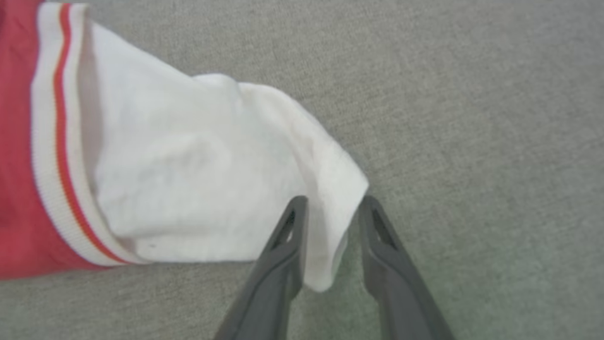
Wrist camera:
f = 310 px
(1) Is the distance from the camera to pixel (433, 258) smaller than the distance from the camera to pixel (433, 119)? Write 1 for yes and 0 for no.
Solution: 1
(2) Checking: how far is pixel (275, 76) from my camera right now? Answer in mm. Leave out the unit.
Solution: 158
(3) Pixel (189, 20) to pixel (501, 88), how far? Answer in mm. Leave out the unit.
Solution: 173
